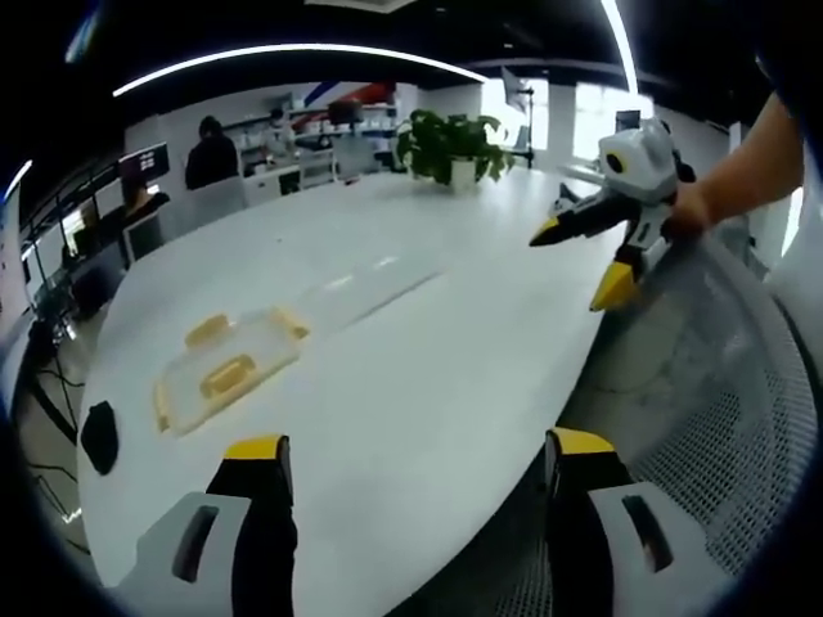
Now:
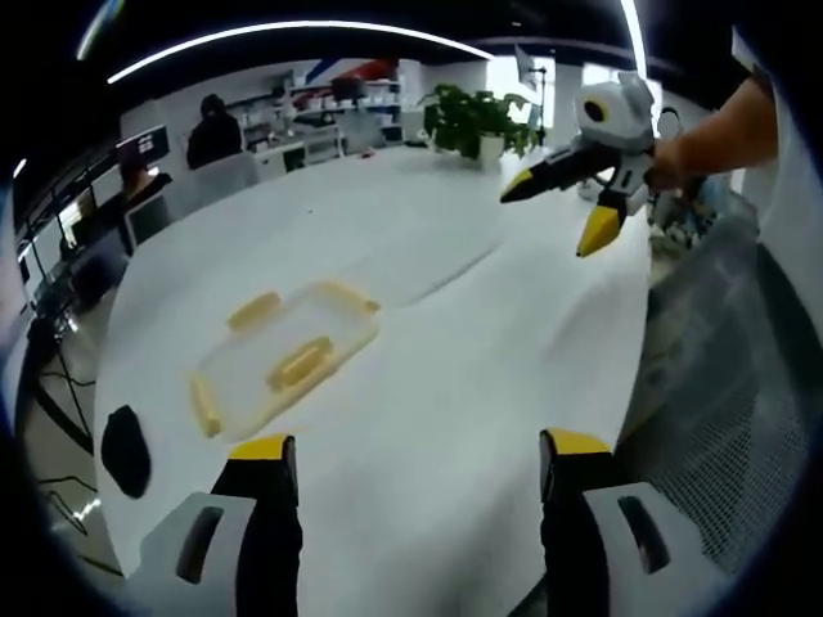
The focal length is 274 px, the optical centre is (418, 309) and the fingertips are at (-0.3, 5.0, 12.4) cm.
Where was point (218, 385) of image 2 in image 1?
[173, 390]
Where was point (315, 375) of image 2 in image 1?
[241, 387]
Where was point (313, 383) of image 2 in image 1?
[241, 393]
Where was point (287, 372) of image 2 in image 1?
[214, 382]
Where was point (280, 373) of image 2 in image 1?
[209, 383]
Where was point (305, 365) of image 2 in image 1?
[230, 378]
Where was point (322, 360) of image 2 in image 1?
[245, 375]
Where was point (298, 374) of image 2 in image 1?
[226, 385]
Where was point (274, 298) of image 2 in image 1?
[223, 321]
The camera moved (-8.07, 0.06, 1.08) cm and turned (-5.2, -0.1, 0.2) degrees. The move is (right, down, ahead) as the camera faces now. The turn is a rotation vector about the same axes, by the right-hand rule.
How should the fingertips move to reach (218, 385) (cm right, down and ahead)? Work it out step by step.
Same point in image 1: (173, 390)
Lens distortion: too large to triangulate
Estimated depth: about 19.5 cm
Right of the camera: about -18.5 cm
Down from the camera: about 7.0 cm
From the fingertips = (right, down, depth) - fingertips = (-18.5, 7.0, 19.5) - (-0.3, 5.0, 12.4) = (-18.2, 2.0, 7.1) cm
If I closed now, would that point be between the fingertips? no
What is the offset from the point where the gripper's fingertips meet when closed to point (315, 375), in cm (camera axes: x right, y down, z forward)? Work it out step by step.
Same point in image 1: (241, 387)
Lens distortion: too large to triangulate
Estimated depth: about 19.9 cm
Right of the camera: about -8.1 cm
Down from the camera: about 5.2 cm
From the fingertips = (right, down, depth) - fingertips = (-8.1, 5.2, 19.9) - (-0.3, 5.0, 12.4) = (-7.8, 0.2, 7.5) cm
If I closed now, would that point be between the fingertips? no
